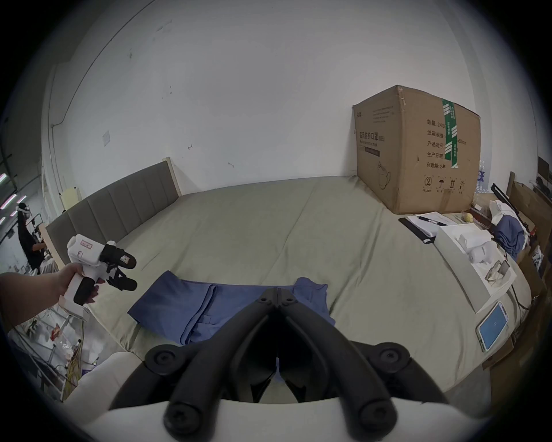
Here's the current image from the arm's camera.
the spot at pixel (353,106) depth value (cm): 82.8
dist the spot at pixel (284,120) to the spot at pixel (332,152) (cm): 39.1
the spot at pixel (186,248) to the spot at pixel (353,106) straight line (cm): 123.5
